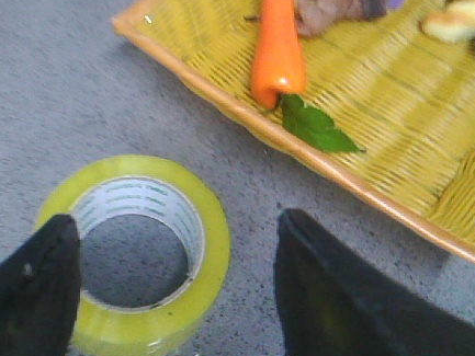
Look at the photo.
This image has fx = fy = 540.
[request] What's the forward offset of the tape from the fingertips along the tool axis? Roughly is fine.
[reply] 202 mm
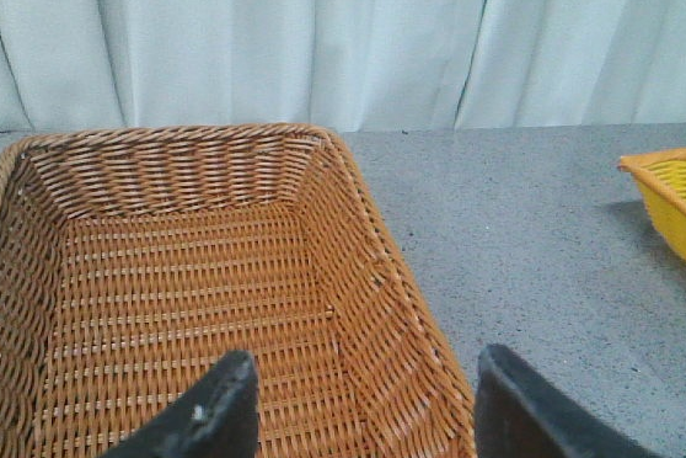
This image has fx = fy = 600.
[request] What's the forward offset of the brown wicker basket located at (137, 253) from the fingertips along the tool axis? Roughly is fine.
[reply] 296 mm
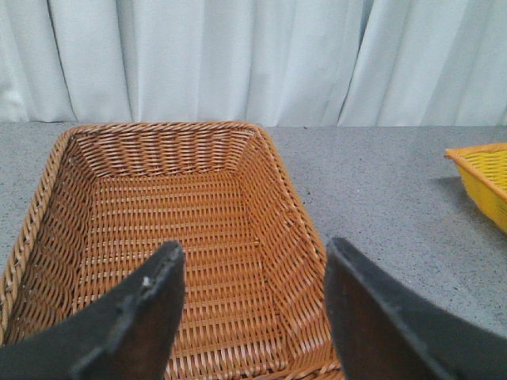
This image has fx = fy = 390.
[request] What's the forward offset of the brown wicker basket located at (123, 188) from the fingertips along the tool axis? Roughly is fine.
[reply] 318 mm
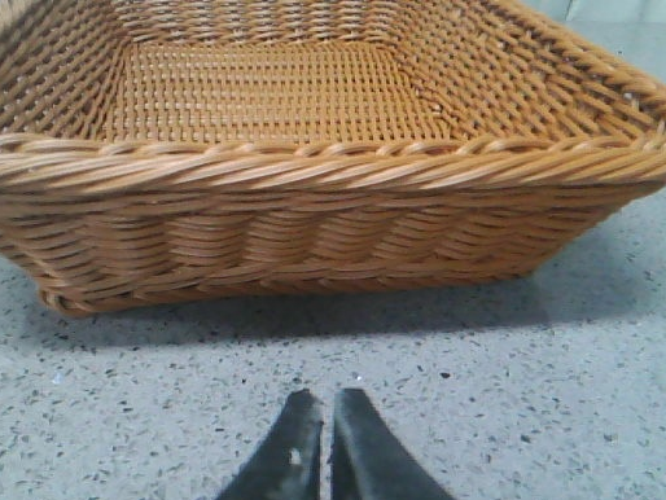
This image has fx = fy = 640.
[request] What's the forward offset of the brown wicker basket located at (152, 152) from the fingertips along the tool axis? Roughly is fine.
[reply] 56 mm
